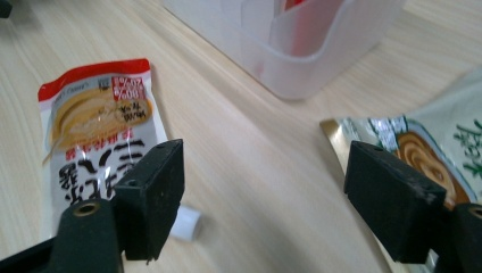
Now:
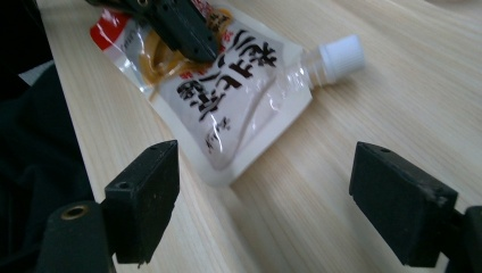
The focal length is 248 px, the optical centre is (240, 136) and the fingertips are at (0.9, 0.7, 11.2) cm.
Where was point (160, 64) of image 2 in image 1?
[62, 128]
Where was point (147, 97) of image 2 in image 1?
[42, 158]
